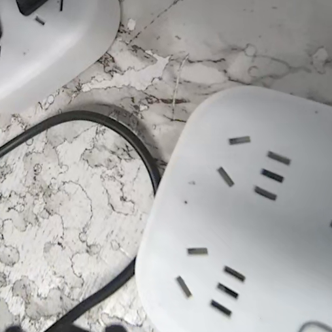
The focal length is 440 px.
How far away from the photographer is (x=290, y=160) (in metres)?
0.17

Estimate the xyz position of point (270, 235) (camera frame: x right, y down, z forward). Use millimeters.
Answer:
(34, 21, 171)

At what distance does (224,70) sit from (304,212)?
0.230 ft

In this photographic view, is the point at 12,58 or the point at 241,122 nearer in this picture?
the point at 241,122

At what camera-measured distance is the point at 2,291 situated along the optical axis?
0.24 m

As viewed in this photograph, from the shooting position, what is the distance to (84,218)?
22.6 cm

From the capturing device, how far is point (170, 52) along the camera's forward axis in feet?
0.70

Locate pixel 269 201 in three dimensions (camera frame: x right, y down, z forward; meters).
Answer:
(0.034, 0.010, 0.171)

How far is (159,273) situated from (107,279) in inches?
1.96

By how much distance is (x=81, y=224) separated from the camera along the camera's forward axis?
0.23m

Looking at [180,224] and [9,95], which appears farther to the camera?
[9,95]

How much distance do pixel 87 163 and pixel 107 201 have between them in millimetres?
21

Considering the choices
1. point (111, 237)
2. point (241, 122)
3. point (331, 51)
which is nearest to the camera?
point (241, 122)

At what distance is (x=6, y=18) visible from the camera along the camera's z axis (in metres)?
0.21

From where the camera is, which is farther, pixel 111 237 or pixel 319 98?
pixel 111 237

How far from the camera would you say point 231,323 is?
173mm

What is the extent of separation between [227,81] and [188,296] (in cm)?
8.8

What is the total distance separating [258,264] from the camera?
0.564 feet

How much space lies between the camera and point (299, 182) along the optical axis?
168 millimetres

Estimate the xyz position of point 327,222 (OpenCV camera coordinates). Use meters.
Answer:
(0.051, 0.016, 0.166)

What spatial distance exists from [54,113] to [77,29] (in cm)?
5.2

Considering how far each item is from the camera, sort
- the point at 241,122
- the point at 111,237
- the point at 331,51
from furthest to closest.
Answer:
the point at 111,237, the point at 331,51, the point at 241,122

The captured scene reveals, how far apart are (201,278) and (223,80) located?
82 millimetres
